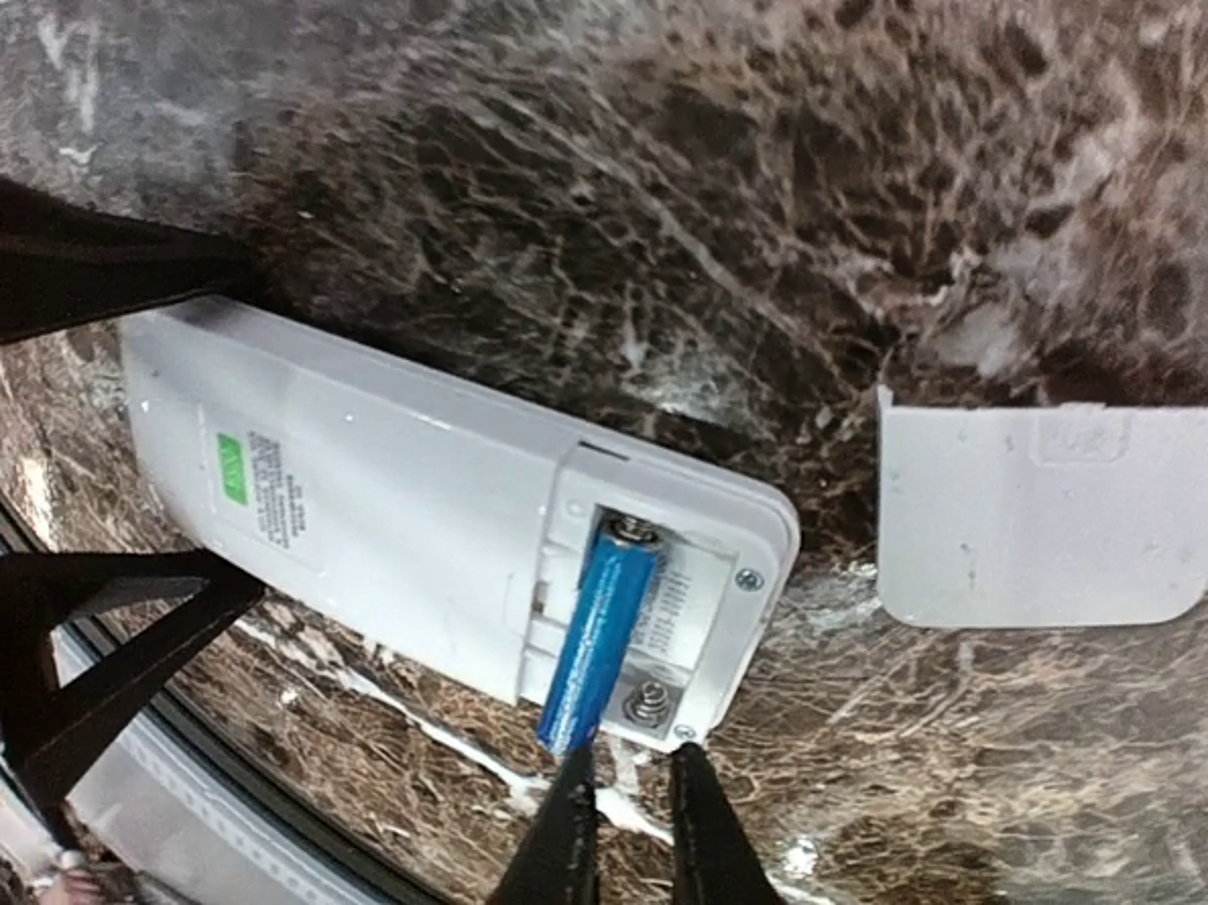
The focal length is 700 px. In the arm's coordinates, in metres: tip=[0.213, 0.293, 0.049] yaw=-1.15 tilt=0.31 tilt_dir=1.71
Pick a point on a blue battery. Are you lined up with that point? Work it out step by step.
Blue battery: pixel (625, 554)
Where the gripper would land: (666, 692)
Gap right in the image ≈ -0.006 m
Gap up in the image ≈ 0.028 m
Image right, in the arm's axes = (cos(yaw), sin(yaw)) = (cos(-1.15), sin(-1.15)) = (0.408, -0.913)
Image up, in the arm's axes = (-sin(yaw), cos(yaw)) = (0.913, 0.408)
Move = gap right × image right + gap up × image up = -0.006 × (0.408, -0.913) + 0.028 × (0.913, 0.408) = (0.023, 0.017) m
Goal = tip + move = (0.213, 0.293) + (0.023, 0.017) = (0.236, 0.310) m
Distance to move = √(0.023² + 0.017²) = 0.029 m
Lined up (within 0.02 m)? 0.029 ≥ 0.02, so no
